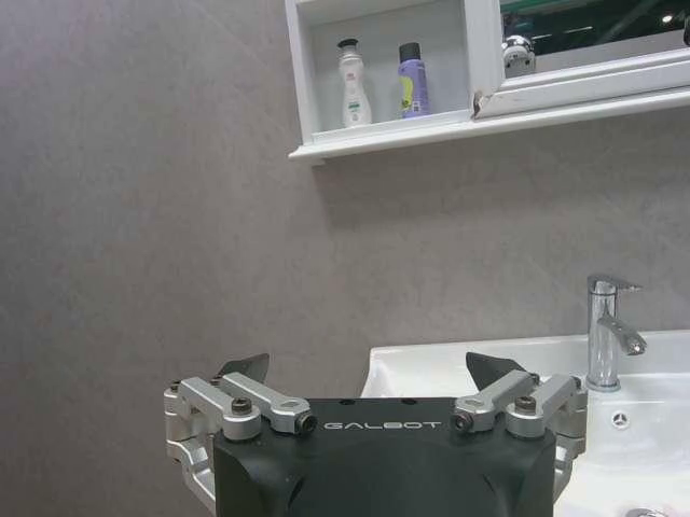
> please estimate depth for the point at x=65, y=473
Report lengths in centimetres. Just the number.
104.7
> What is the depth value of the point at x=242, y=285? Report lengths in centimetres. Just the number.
87.6
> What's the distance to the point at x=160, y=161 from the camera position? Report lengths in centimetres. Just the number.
87.1
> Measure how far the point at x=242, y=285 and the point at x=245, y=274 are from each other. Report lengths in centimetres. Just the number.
2.6
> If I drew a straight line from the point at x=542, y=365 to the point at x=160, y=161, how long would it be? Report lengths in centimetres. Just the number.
84.0
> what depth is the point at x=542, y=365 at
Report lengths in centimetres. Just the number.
75.2
